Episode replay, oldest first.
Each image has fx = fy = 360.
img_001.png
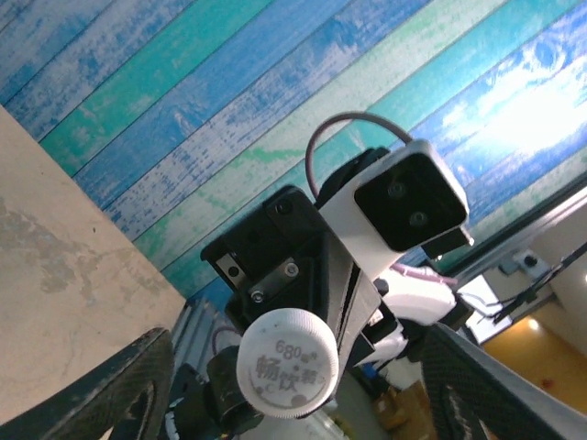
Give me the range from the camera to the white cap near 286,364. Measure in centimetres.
The white cap near 286,364 sits about 10.0 centimetres away.
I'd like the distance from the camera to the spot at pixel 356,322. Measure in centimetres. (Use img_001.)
Around 14.6 centimetres.
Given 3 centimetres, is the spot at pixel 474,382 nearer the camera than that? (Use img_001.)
No
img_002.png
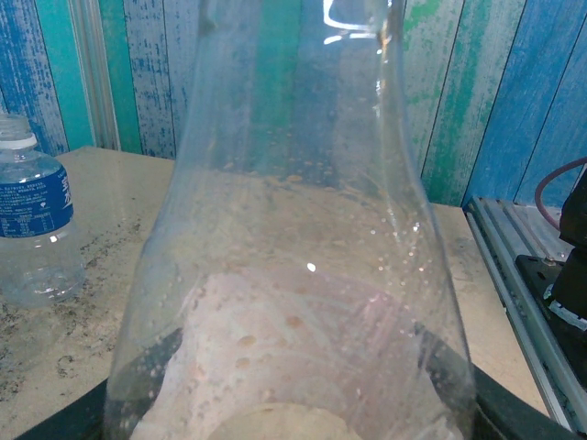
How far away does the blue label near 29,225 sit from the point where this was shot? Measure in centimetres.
Maybe 27.8 centimetres.
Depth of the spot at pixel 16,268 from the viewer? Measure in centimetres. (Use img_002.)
The camera is 29.3 centimetres from the spot at pixel 16,268.
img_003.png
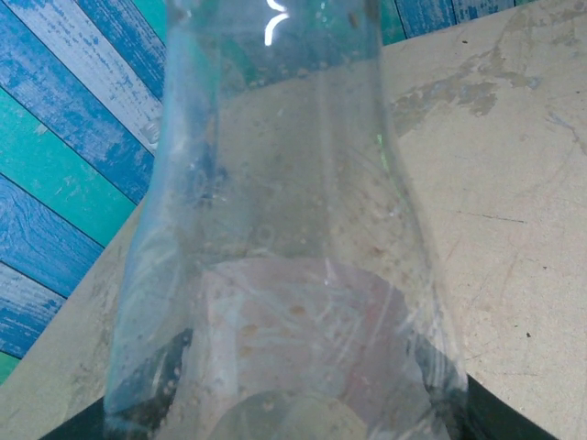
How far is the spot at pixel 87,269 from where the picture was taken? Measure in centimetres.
About 57.5 centimetres.
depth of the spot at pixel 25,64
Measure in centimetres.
51.7 centimetres from the camera.
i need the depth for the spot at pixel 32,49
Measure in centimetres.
Its depth is about 52.4 centimetres.
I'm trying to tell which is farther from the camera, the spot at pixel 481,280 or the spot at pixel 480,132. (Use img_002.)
The spot at pixel 480,132 is more distant.
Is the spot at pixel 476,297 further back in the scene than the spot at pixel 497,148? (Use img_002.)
No
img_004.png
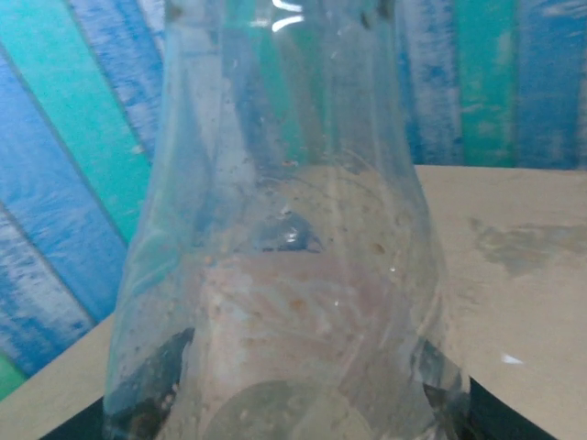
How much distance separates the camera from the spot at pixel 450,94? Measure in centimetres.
59.9 centimetres, roughly.
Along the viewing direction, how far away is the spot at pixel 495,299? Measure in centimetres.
Roughly 35.2 centimetres.
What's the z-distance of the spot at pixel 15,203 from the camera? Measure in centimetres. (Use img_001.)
It's 46.5 centimetres away.
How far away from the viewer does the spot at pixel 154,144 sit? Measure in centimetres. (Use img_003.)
The spot at pixel 154,144 sits about 67.3 centimetres away.
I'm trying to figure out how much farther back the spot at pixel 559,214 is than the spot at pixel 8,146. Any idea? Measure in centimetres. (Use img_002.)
Just about 33.0 centimetres.
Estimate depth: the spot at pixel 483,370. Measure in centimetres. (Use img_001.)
About 7.2 centimetres from the camera.
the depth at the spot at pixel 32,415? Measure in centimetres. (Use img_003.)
It's roughly 39.8 centimetres from the lens.
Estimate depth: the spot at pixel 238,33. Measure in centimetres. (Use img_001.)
61.7 centimetres, roughly.
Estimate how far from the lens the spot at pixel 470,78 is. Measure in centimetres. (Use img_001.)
About 65.6 centimetres.
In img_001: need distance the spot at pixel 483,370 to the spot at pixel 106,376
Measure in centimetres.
Just about 7.6 centimetres.
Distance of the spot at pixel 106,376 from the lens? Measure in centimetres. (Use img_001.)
The spot at pixel 106,376 sits about 7.2 centimetres away.
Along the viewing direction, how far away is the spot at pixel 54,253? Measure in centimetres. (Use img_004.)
It's 46.2 centimetres away.
